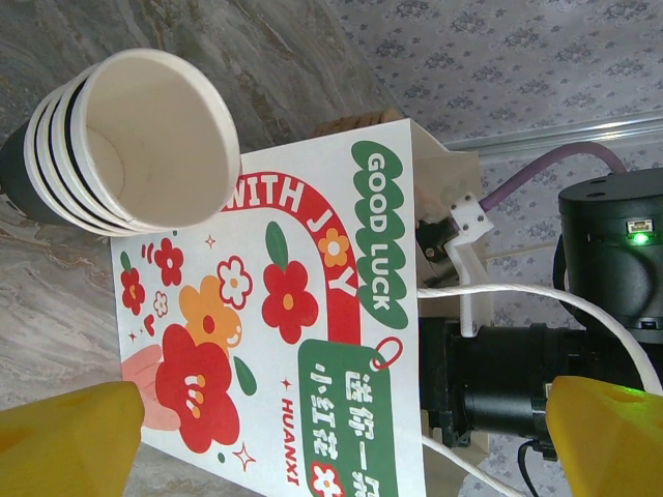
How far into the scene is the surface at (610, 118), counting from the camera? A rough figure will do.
~74 cm
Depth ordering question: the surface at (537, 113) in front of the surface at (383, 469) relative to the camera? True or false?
false
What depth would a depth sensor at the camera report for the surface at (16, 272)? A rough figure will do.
~28 cm
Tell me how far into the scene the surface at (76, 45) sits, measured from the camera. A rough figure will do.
~31 cm
